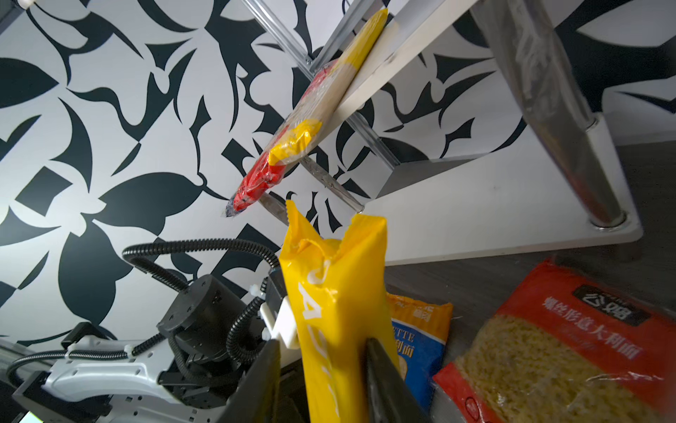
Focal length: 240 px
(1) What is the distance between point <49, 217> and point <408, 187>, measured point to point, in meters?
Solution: ~0.864 m.
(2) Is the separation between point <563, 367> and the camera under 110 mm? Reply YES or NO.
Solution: NO.
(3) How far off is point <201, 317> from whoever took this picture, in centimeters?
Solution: ~20.5 cm.
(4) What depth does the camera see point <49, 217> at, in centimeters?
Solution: ~56.3 cm.
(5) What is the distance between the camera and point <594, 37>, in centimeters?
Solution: ~31.7 cm.
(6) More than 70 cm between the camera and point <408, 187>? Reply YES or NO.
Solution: NO.
